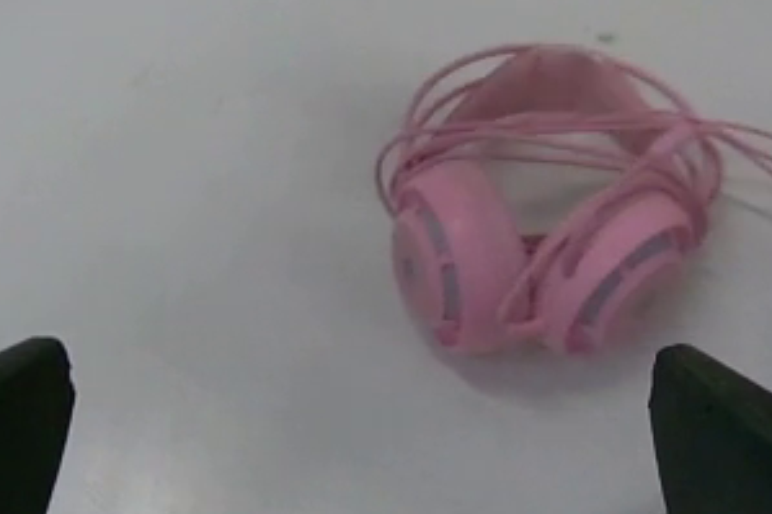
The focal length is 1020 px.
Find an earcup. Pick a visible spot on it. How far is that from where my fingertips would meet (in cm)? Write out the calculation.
Where the fingertips would meet: pixel (355, 365), depth ≈ 14.9 cm
Earcup: pixel (460, 254), depth ≈ 50.3 cm
Ahead = object depth - fingertip depth = 50.3 - 14.9 = 35.4 cm
Right of the fingertips ≈ 3.8 cm
Down from the fingertips ≈ -1.0 cm
Total distance = sqrt(ahead^2 + right^2 + down^2) = sqrt(35.4^2 + 3.8^2 + (-1.0)^2) = 35.6 cm
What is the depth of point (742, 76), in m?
0.66
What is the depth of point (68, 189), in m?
0.66
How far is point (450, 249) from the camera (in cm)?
50.5
